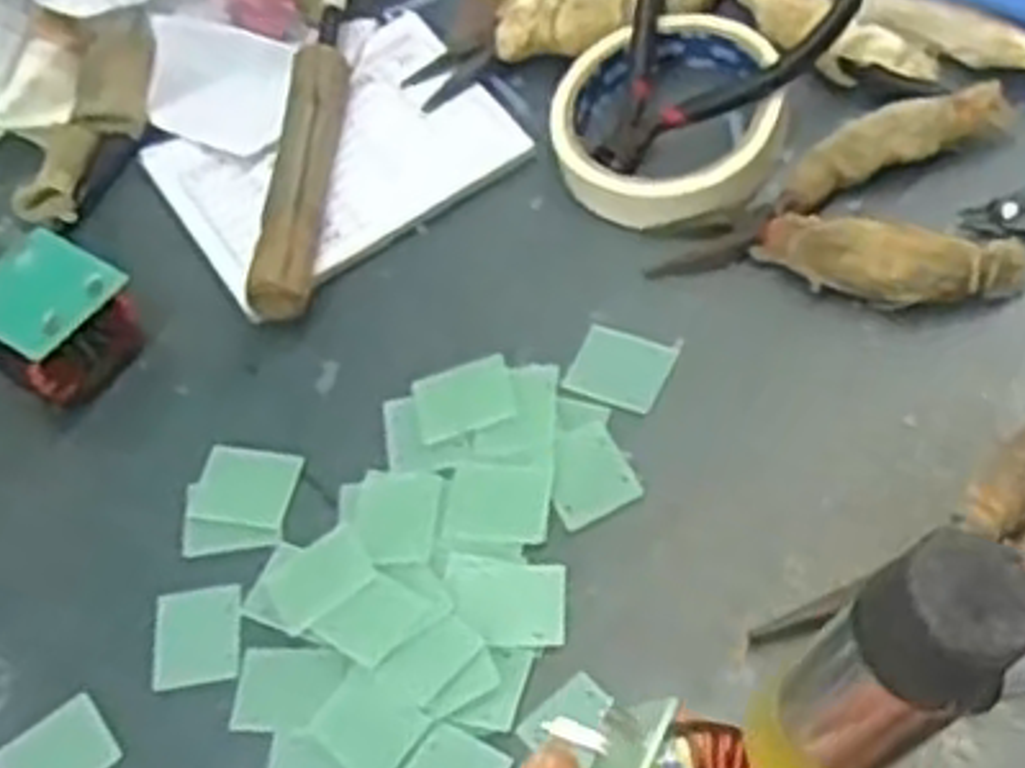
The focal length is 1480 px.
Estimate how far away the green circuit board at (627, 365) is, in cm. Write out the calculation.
Edges: (572, 358), (666, 385)
Actual span ≈ 3.5 cm
Span in the image = √((666 - 572)² + (385 - 358)²) = 98 px
Depth = focal length · actual span / span in the image = 1480 · 3.5 / 98 = 52.9 cm
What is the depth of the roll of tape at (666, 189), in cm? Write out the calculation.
Edges: (547, 124), (786, 124)
Actual span ≈ 9.3 cm
Span in the image = 786 - 547 = 239 px
Depth = focal length · actual span / span in the image = 1480 · 9.3 / 239 = 57.6 cm
